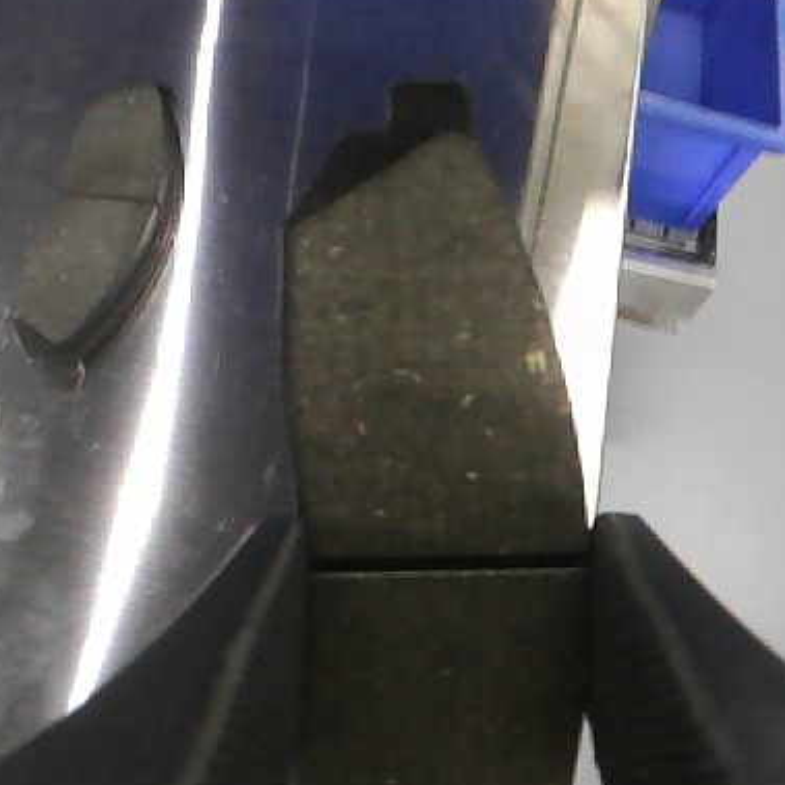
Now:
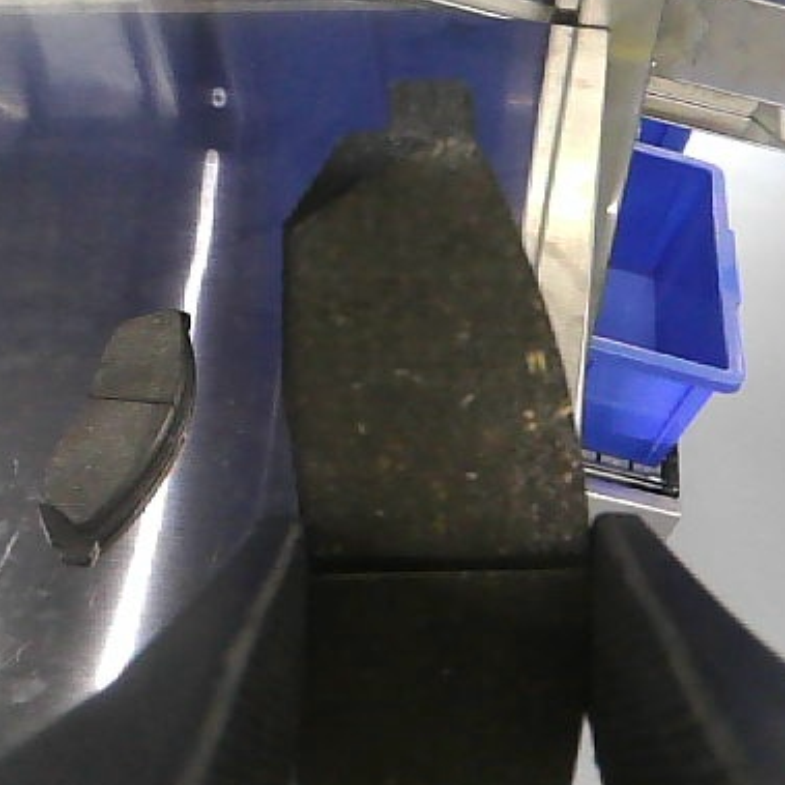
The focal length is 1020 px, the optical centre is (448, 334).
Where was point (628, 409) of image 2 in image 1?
[668, 172]
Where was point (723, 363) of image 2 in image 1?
[775, 119]
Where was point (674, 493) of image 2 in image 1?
[710, 261]
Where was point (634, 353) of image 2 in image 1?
[680, 113]
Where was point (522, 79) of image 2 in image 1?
out of view
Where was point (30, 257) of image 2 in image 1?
out of view
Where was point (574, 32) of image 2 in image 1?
out of view
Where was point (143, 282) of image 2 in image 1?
[119, 51]
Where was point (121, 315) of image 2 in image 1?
[94, 92]
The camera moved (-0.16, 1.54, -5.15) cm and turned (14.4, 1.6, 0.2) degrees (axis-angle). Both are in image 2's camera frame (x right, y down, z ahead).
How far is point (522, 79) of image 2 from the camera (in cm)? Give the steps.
In image 1: out of view, so can't triangulate
Estimated depth: about 57.1 cm
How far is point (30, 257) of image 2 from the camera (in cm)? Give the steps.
In image 1: out of view, so can't triangulate
Estimated depth: about 44.7 cm
